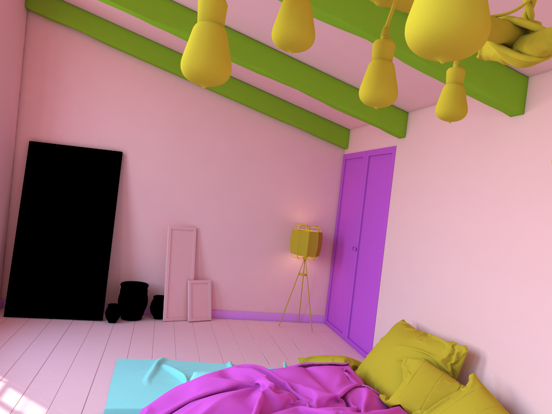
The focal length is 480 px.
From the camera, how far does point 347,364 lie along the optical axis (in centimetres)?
429

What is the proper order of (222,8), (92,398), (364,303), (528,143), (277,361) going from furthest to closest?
(364,303), (277,361), (92,398), (528,143), (222,8)

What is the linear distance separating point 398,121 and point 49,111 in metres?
4.43

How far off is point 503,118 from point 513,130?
184 millimetres

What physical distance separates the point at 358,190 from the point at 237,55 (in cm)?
261

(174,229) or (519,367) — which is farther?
(174,229)

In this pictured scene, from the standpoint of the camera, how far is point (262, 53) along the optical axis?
4957 mm

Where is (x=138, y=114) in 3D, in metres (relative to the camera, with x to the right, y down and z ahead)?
(-1.86, -1.34, 6.50)

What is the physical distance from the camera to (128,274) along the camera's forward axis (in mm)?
6586

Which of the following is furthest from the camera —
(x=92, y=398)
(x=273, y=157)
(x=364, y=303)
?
(x=273, y=157)

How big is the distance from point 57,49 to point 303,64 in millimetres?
3394

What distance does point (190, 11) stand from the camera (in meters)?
4.77

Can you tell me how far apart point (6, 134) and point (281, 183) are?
3.60 metres

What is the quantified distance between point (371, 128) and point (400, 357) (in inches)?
129

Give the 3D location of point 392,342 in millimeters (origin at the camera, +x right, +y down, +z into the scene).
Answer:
(1030, 1148, 4219)

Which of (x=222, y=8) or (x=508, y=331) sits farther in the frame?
(x=508, y=331)

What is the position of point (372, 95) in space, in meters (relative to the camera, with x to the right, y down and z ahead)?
(0.25, -0.30, 1.22)

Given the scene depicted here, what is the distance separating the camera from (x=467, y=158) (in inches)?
166

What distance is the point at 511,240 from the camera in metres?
3.60

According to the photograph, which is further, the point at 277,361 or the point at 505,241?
the point at 277,361

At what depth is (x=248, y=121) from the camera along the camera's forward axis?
22.4ft

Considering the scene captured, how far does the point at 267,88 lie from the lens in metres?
6.52

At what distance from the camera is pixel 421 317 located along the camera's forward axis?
4692 mm
